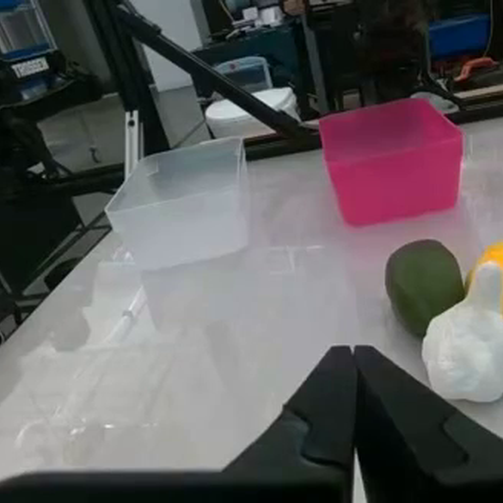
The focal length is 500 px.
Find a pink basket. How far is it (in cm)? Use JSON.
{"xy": [404, 152], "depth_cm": 41.9}
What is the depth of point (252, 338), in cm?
35.7
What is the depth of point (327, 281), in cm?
40.2
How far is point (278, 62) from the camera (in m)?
2.652
